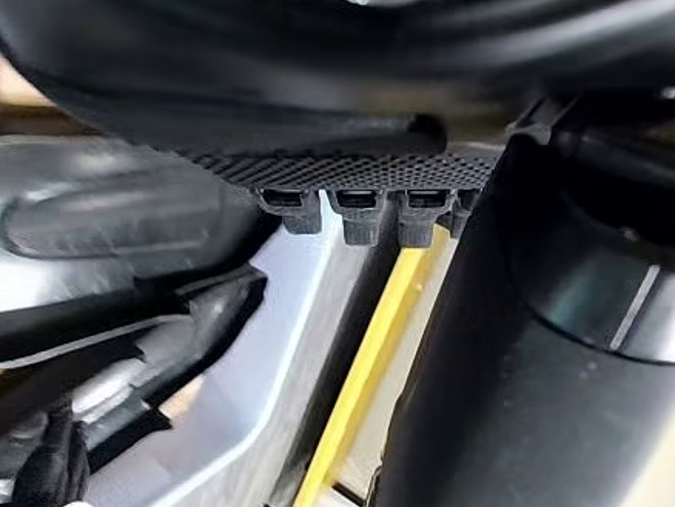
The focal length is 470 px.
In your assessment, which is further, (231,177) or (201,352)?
(201,352)

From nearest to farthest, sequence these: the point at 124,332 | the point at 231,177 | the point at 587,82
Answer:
the point at 587,82
the point at 231,177
the point at 124,332

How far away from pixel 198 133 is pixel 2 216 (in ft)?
1.00

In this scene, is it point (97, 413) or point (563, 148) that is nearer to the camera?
point (563, 148)

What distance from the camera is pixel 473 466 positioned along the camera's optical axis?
0.07m

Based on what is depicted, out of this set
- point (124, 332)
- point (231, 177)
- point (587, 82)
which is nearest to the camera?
point (587, 82)

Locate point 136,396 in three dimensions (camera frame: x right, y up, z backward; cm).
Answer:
(-17.6, -12.8, -43.7)

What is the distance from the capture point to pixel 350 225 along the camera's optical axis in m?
0.17

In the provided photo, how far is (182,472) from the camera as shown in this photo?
1.669 ft

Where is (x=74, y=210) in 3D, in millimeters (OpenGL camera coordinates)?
(-166, 27, -327)

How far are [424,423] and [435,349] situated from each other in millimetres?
12

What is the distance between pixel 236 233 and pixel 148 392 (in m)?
0.16

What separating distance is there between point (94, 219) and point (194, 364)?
177 mm

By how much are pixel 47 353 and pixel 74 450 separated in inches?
3.21

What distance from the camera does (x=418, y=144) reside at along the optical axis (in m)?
0.06

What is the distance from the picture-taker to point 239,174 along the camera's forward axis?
105 millimetres

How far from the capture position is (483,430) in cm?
6.3

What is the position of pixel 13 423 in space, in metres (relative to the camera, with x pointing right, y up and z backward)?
(-0.225, -0.120, -0.356)

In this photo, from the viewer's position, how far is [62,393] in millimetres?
366

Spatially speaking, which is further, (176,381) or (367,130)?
(176,381)

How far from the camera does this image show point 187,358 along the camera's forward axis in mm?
447

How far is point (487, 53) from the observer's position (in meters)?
0.05
